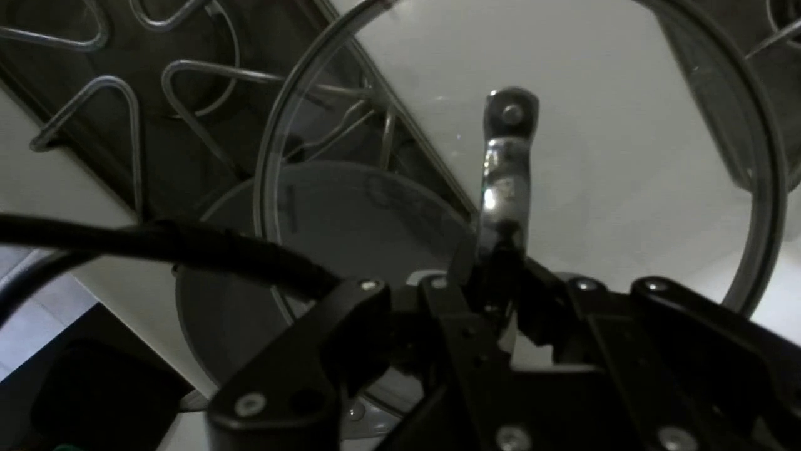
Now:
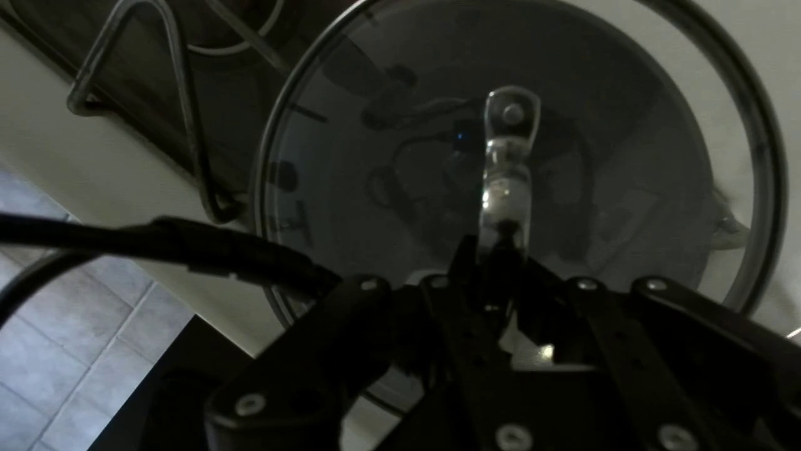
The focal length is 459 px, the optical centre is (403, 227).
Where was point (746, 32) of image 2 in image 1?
[561, 188]
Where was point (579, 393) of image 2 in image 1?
on the gripper
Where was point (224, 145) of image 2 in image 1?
[164, 185]
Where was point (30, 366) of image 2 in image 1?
out of view
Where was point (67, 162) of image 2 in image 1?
[17, 178]
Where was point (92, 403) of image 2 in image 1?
out of view
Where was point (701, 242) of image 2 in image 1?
hidden
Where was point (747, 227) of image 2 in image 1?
hidden
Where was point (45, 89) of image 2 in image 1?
[6, 115]
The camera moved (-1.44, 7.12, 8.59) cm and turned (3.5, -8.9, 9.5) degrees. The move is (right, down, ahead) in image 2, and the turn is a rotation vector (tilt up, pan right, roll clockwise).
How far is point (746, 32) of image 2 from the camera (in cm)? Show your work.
In image 1: (561, 188)
Lens distortion: small
Corrected for the turn = (561, 188) rotated by (-3.5, 8.9, -9.5) degrees = (637, 181)
Shift in y = 181 - 32 = 149 px
Pixels from centre = 181 - 227 = -46 px
Depth = (focal length · move down - pixels from centre · move ahead) / shift = (459 · 7.12 - (-46) · 8.59) / 149 = (3268.08 - (-395.14)) / 149 = 3663.22 / 149 = 24.6 cm
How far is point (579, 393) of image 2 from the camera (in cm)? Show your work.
In image 1: it moves with the camera, so can't triangulate
Depth ≈ 8.7 cm
